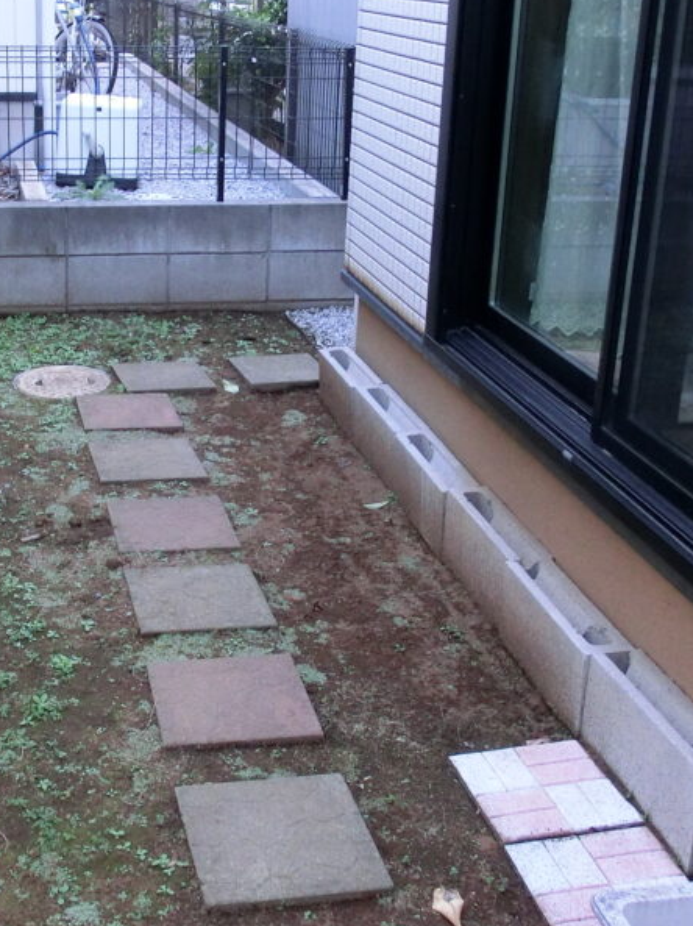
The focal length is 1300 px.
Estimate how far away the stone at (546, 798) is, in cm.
233.5
